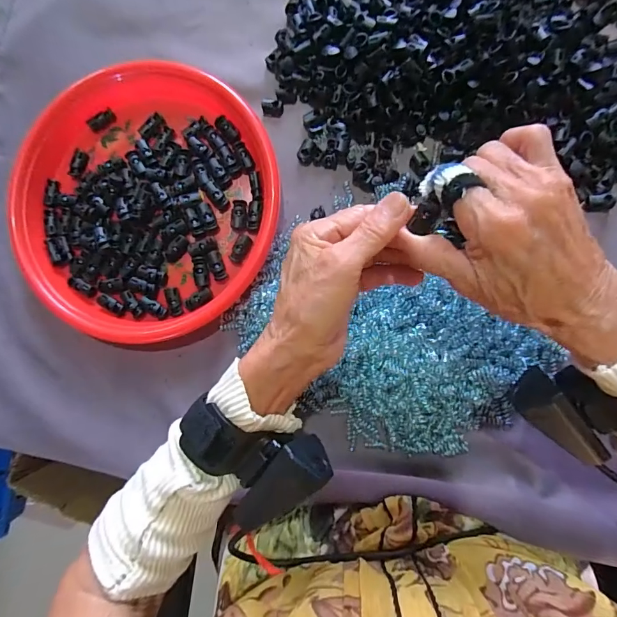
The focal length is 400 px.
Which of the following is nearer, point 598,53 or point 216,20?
point 598,53

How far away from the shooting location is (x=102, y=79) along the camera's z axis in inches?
14.64

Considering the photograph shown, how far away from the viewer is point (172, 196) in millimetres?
371

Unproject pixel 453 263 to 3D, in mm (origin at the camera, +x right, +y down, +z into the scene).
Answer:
(81, -26, 224)

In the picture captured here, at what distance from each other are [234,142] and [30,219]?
0.693ft

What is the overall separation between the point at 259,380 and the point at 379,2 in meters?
0.352

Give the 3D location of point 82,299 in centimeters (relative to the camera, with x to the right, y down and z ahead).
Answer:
(-21.9, -0.9, 38.3)

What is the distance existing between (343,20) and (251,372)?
0.330 m

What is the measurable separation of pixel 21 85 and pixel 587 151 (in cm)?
55.4

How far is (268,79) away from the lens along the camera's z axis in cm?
38.1

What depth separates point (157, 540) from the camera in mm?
249

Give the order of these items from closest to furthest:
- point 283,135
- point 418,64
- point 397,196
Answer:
point 397,196, point 418,64, point 283,135

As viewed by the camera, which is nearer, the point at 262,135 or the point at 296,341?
the point at 296,341

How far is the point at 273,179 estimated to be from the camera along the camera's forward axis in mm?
350

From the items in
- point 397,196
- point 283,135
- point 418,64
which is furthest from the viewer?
point 283,135

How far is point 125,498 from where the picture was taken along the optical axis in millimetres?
257

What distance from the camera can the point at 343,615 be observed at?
234 mm

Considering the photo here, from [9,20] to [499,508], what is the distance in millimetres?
664

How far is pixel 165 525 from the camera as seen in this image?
250mm

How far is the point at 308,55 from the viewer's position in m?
0.361

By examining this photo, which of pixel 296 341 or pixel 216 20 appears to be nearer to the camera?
pixel 296 341

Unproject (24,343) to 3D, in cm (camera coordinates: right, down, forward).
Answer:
(-28.6, 3.5, 39.7)

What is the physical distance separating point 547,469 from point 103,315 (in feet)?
1.389
